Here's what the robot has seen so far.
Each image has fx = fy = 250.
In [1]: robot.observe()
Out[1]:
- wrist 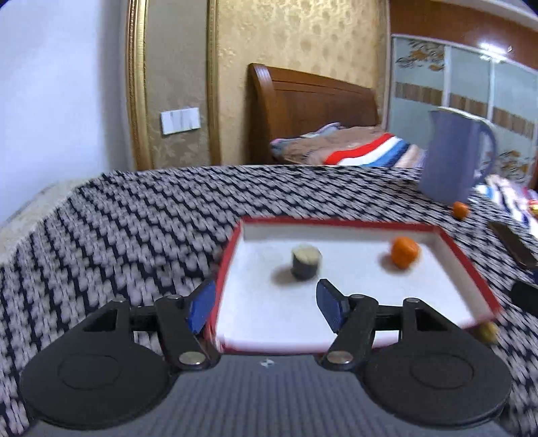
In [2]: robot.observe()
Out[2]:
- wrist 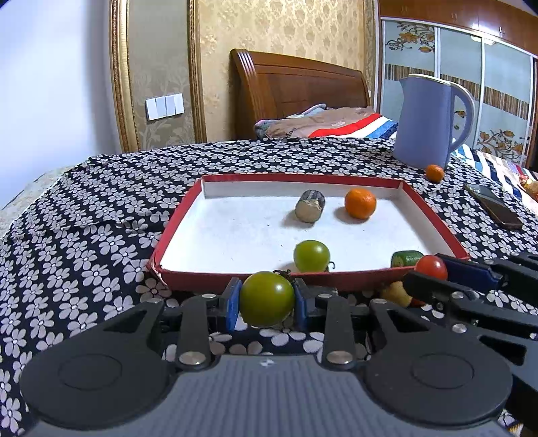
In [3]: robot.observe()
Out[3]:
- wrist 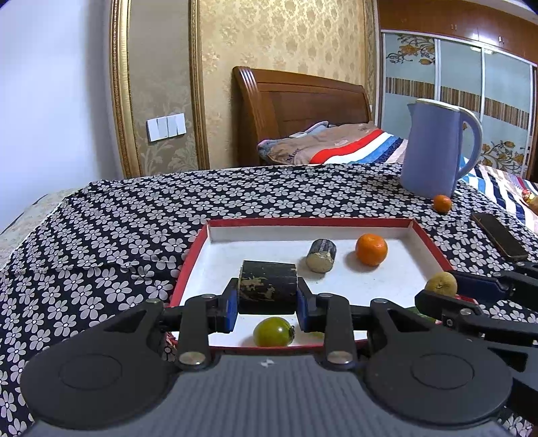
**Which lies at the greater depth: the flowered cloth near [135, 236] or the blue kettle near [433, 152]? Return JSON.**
{"answer": "blue kettle"}

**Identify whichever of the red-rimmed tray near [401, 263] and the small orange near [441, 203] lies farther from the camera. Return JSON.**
{"answer": "small orange"}

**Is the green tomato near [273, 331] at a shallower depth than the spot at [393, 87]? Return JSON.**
{"answer": true}

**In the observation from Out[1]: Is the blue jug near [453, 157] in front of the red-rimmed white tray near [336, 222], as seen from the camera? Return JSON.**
{"answer": false}

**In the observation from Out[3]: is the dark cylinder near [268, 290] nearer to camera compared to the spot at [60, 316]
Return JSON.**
{"answer": true}

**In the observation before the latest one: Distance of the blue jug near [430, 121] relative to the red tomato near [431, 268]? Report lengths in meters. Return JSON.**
{"answer_m": 0.505}

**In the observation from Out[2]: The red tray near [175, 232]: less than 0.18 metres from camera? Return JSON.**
{"answer": false}

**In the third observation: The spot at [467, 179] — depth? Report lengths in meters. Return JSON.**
{"answer_m": 0.984}

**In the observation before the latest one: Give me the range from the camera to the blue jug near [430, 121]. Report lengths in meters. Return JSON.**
{"answer_m": 0.465}

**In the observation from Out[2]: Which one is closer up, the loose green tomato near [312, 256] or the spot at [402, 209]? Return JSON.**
{"answer": "loose green tomato near [312, 256]"}

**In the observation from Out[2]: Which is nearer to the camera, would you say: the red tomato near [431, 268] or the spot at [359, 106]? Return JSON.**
{"answer": "red tomato near [431, 268]"}

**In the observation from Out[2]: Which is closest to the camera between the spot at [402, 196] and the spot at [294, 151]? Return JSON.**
{"answer": "spot at [402, 196]"}

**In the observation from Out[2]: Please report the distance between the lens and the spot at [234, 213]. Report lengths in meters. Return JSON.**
{"answer_m": 0.336}

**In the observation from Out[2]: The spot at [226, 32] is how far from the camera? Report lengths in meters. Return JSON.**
{"answer_m": 1.012}

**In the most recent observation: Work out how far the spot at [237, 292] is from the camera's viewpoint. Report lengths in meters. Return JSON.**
{"answer_m": 0.130}

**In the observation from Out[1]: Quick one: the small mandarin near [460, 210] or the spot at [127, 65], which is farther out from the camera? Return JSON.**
{"answer": "spot at [127, 65]"}

